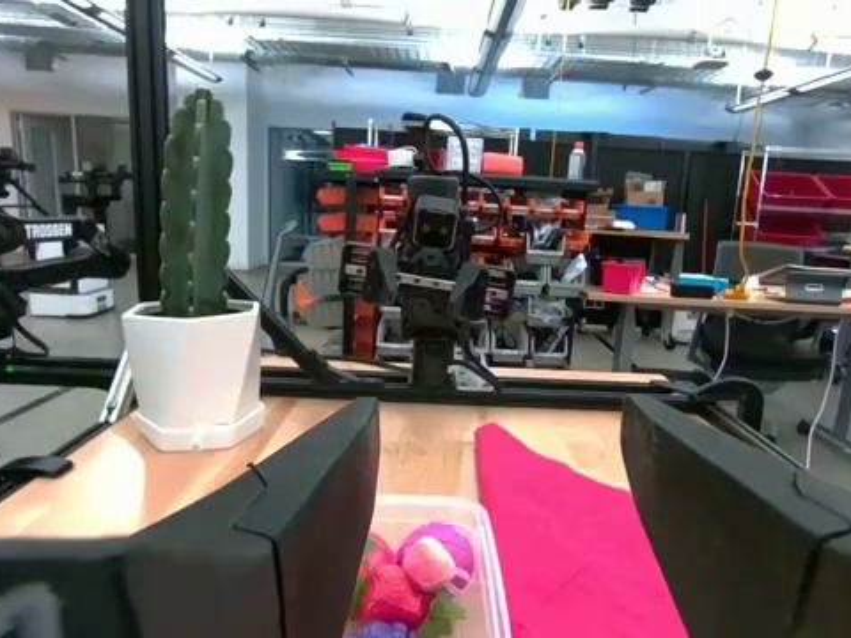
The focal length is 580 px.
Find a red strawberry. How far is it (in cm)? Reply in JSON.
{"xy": [396, 603], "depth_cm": 31.5}
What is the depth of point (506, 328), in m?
2.408
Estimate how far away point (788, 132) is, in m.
5.116
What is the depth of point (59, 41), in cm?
469.4
